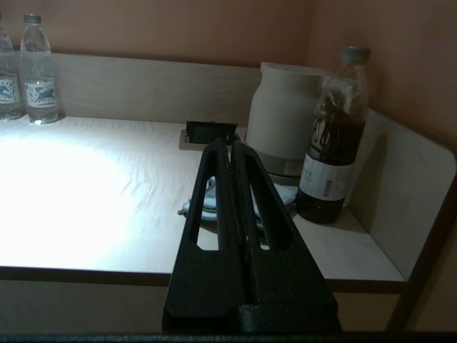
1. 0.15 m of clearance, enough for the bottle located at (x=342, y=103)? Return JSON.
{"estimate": true}
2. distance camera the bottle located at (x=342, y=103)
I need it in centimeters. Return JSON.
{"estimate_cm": 38.3}
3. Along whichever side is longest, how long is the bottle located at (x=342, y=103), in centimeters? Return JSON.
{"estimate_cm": 23.1}
